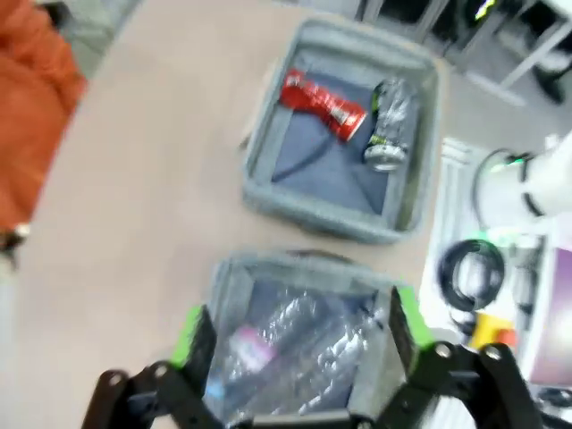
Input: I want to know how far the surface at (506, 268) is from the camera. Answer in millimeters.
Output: 577 millimeters.
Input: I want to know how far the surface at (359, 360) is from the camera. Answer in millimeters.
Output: 394 millimeters.
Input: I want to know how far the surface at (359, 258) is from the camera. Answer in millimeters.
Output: 435 millimeters.
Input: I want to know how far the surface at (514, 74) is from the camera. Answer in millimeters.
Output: 1338 millimeters.
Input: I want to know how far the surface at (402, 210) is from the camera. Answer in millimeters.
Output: 434 millimeters.
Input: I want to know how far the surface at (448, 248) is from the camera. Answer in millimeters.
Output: 589 millimeters.
